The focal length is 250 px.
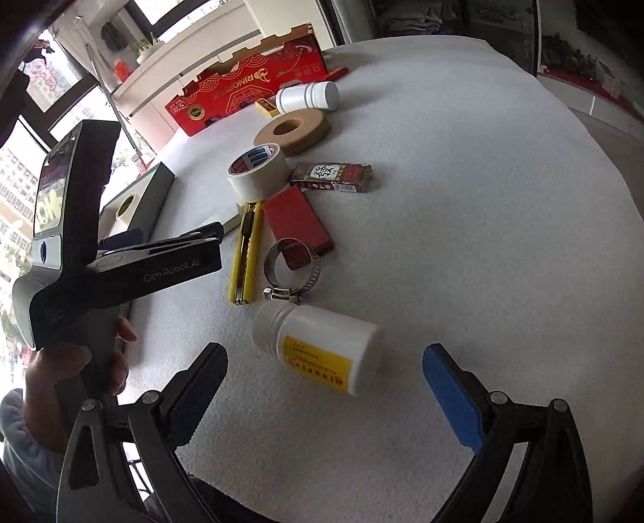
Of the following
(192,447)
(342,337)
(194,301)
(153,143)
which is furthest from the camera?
(153,143)

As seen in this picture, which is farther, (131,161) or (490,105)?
(131,161)

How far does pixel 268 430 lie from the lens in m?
0.123

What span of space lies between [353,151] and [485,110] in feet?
0.538

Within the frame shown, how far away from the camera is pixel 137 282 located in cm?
9.6

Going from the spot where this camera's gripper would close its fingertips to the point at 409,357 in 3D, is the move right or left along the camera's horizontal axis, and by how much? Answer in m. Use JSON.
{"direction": "right", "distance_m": 0.044}

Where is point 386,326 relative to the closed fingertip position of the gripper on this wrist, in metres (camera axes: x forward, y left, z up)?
(0.002, -0.032, 0.008)

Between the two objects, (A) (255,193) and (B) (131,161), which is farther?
(B) (131,161)

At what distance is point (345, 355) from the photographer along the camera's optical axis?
96mm

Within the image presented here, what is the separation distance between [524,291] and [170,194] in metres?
0.393

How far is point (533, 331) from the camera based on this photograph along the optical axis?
0.101 metres

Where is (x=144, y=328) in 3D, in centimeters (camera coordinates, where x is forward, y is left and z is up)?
(19.1, 17.6, -5.2)

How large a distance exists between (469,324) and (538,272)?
0.062m

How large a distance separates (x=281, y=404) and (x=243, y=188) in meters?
0.160

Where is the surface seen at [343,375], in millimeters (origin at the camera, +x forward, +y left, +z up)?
(95, -8, -41)

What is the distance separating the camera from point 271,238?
18.2cm

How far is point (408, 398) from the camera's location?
11.1cm

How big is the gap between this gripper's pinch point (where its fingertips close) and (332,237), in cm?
7.2

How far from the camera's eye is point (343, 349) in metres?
0.098

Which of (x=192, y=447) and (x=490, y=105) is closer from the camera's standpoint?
(x=192, y=447)

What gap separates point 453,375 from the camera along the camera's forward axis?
7.9cm

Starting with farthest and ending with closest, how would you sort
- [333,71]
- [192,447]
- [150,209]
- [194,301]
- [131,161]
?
[131,161]
[333,71]
[150,209]
[194,301]
[192,447]

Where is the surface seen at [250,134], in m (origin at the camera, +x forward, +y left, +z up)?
(0.279, 0.099, 0.185)

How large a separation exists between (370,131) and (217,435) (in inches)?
11.06

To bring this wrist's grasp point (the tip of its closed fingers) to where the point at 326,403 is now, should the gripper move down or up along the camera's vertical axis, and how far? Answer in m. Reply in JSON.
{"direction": "down", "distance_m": 0.033}

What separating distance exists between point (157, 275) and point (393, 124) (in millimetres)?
233

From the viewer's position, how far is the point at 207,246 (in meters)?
0.127
